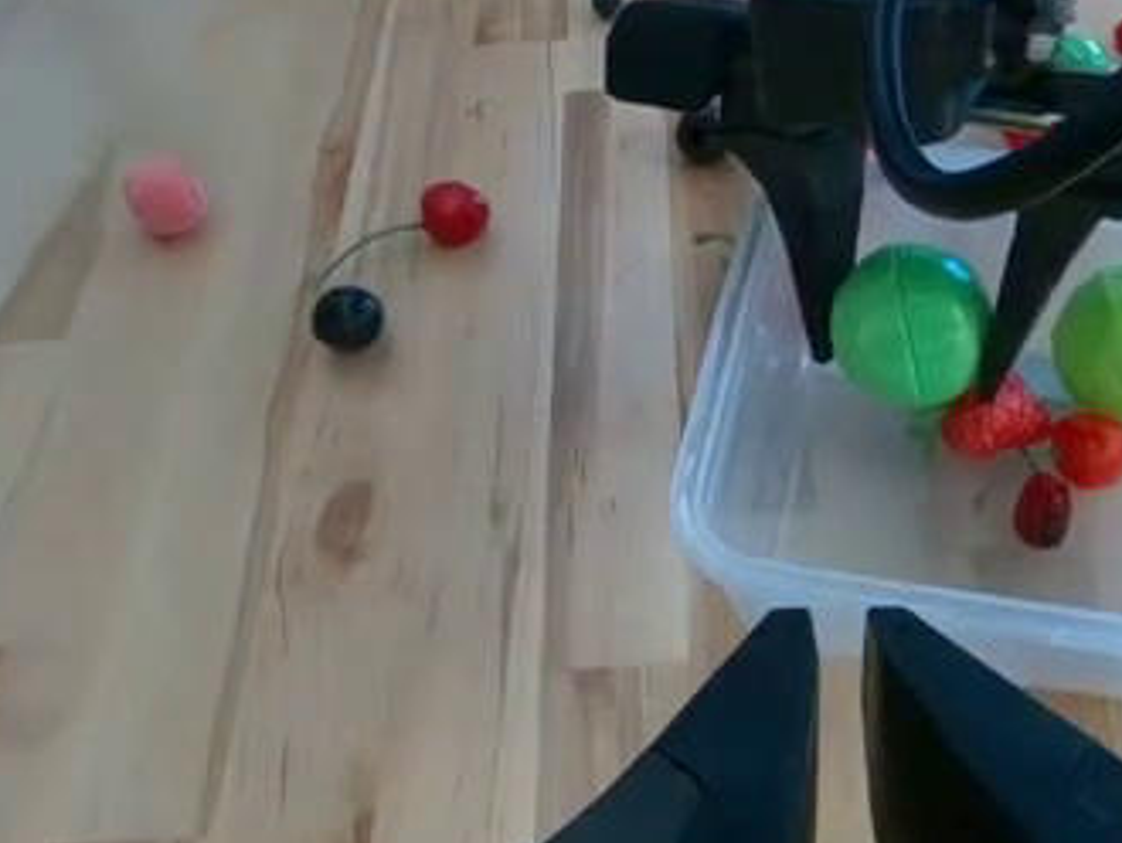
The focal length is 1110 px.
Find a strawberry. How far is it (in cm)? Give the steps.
Location: (991, 426)
Edge pixels: (948, 440), (1039, 402)
Apparent size = √((1039 − 948)² + (440 − 402)²) = 99 px
Physical size ≈ 3.3 cm
Distance = focal length × physical size / apparent size = 1110 × 3.3 / 99 = 37.0 cm
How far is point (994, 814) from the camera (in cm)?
6.7
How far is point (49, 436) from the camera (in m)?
0.38
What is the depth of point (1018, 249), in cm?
33.1
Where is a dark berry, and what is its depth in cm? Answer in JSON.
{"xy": [351, 311], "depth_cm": 40.0}
